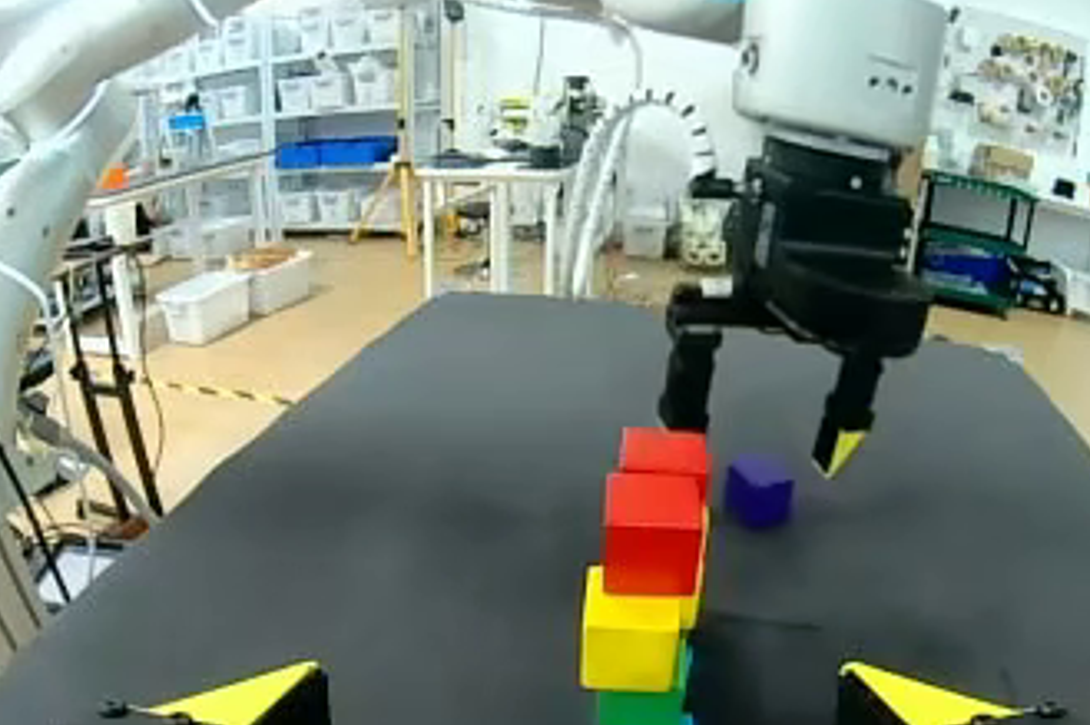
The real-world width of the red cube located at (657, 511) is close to 2.9 centimeters.
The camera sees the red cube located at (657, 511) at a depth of 21.6 centimeters.
